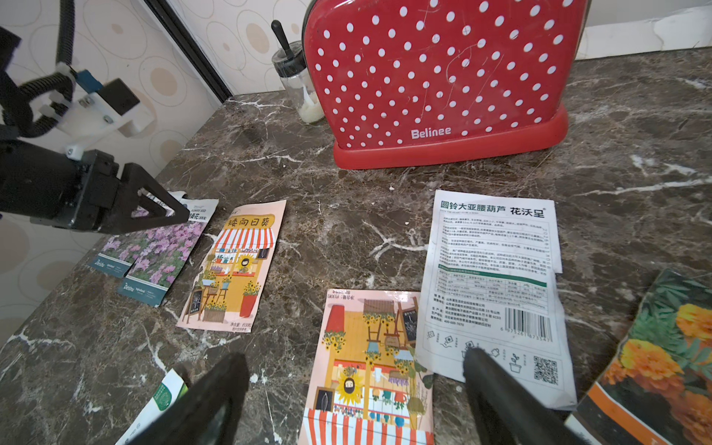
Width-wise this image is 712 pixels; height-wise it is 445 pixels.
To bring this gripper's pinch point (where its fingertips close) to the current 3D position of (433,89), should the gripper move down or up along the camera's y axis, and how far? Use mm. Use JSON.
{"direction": "up", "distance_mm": 171}

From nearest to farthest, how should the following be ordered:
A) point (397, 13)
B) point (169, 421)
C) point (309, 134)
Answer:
point (169, 421) → point (397, 13) → point (309, 134)

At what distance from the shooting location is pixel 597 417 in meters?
0.158

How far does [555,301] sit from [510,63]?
0.627 ft

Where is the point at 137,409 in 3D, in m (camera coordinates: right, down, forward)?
(-0.239, 0.194, 0.274)

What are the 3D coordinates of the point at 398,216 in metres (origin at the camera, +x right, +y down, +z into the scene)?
(0.053, -0.005, 0.300)

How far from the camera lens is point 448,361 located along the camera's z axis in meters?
0.203

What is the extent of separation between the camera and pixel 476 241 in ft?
0.813

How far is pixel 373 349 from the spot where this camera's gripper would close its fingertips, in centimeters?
14.4

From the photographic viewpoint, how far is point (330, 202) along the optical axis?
349 millimetres

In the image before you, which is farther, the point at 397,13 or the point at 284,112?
the point at 284,112

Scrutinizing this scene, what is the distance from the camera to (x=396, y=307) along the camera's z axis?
239 millimetres

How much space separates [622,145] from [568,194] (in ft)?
0.266

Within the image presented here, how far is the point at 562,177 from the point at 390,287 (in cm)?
21.0

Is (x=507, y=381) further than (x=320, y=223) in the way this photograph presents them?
No

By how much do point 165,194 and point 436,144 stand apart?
31.0 cm

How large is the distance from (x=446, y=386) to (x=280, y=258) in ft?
0.736

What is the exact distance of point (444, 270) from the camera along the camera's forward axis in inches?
9.54

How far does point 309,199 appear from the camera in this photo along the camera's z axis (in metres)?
0.365

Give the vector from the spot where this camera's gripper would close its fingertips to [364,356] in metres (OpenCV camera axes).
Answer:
(0.008, 0.064, 0.131)

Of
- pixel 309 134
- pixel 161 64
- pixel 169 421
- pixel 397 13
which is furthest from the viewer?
pixel 161 64

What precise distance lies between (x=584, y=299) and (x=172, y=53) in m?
0.893

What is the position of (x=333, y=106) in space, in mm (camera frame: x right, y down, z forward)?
(-24, -123, 287)

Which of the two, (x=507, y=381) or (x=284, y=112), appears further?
(x=284, y=112)

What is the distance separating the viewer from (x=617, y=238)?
21.4 cm

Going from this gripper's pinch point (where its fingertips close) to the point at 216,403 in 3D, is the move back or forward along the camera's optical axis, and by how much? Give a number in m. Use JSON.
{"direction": "back", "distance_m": 0.019}

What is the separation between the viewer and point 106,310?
1.243 ft
